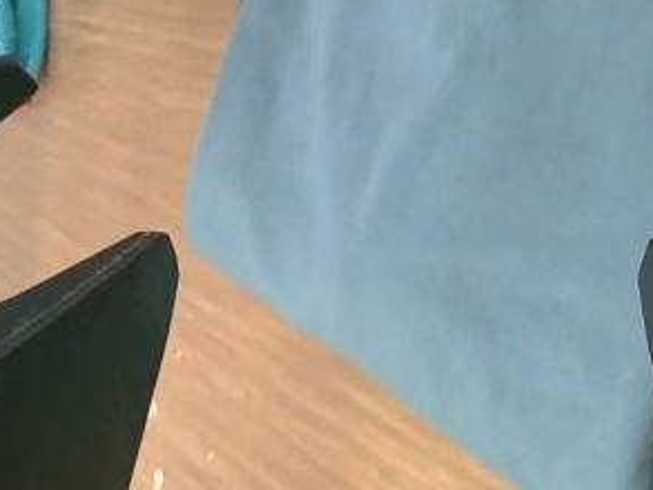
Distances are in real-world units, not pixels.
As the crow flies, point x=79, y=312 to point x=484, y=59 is 18.6 centimetres.
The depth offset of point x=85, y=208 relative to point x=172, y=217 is 9.2 centimetres.
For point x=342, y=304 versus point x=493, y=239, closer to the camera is point x=493, y=239.
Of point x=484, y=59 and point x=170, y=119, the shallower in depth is point x=484, y=59.
